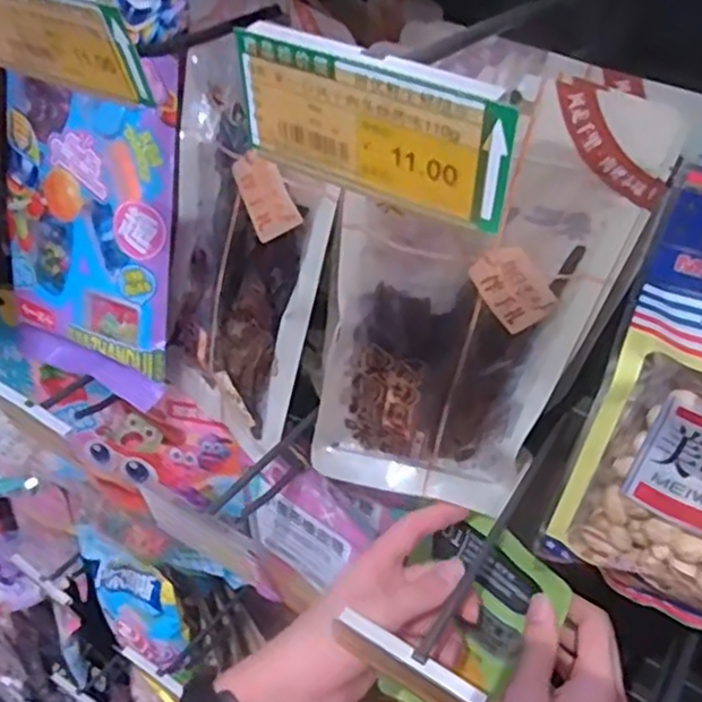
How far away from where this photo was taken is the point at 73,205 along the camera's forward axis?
49.0 centimetres

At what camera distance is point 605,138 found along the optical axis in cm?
31.7

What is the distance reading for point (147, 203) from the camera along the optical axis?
0.458 meters

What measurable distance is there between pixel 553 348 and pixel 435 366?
0.209ft

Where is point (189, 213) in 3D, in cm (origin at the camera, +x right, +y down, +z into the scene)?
(-10.2, -8.7, 46.9)

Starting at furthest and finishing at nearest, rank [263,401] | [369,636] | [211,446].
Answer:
1. [211,446]
2. [263,401]
3. [369,636]

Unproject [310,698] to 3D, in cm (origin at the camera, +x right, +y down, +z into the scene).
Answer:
(-2.3, 19.5, 41.9)

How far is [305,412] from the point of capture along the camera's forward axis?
1.604ft

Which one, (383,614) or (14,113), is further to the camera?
(14,113)

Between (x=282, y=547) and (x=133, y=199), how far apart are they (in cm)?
27.6

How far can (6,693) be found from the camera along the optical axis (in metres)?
1.322

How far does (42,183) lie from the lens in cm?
49.8

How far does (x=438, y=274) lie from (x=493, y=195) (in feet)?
0.600

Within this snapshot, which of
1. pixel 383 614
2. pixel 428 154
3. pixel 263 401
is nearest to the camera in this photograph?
pixel 428 154

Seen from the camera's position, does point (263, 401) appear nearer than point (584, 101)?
No

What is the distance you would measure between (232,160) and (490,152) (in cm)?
25.2

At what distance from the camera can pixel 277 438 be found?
1.557 ft

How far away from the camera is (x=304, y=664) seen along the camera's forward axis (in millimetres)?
416

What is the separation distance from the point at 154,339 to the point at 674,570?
334 mm

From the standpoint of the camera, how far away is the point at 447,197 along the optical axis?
8.47 inches

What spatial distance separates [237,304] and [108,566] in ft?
1.607

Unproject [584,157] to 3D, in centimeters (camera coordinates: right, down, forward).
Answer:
(10.2, -8.4, 32.5)

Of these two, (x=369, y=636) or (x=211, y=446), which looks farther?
(x=211, y=446)
